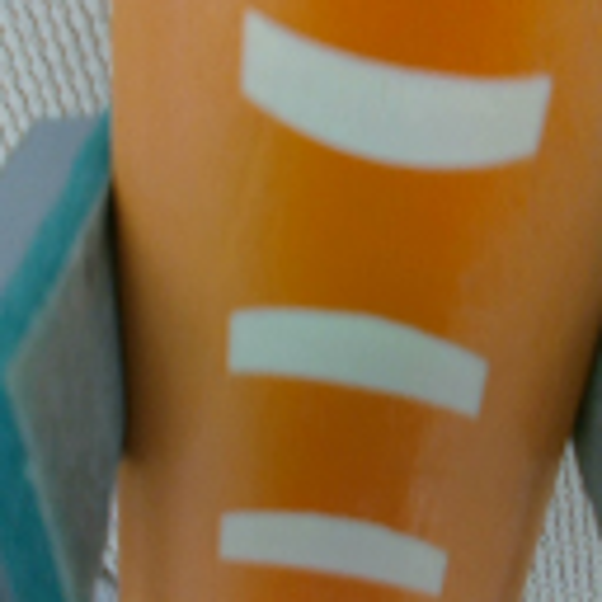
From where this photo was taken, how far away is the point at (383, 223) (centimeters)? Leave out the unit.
6.6
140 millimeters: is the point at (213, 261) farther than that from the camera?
No
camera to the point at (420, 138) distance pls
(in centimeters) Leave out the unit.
6.2
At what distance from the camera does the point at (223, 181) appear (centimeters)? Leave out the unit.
6.7
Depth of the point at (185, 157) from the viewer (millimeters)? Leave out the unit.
68
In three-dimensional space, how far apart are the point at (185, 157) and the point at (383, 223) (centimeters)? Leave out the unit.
2.4
